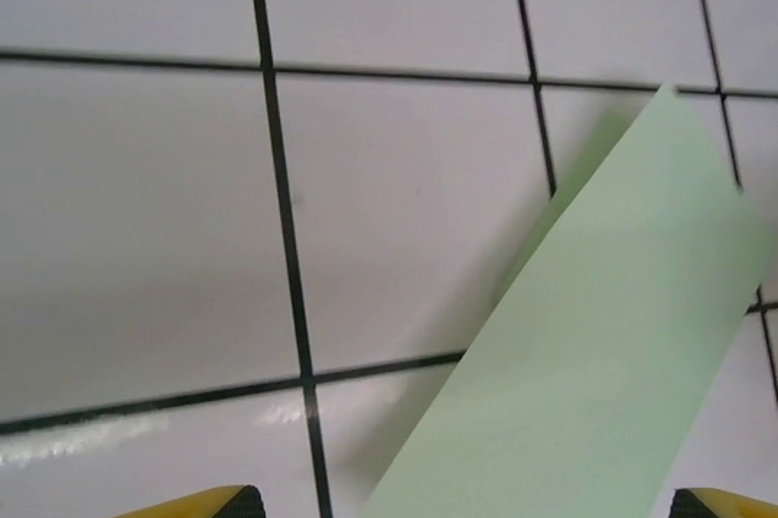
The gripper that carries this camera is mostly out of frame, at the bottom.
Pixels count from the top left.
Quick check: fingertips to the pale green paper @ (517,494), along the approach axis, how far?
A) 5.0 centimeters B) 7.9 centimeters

B)

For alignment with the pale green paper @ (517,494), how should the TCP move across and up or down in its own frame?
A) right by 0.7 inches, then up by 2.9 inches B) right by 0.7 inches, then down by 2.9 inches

B)

